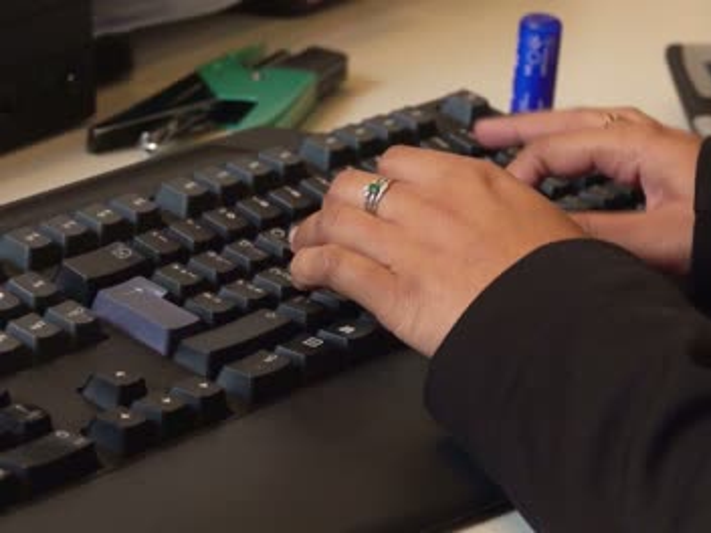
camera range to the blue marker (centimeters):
112.0
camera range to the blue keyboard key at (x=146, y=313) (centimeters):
86.8
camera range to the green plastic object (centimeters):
112.4
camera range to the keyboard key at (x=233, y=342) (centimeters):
85.7
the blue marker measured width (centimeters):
1.9
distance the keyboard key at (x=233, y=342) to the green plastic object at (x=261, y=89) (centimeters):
28.9
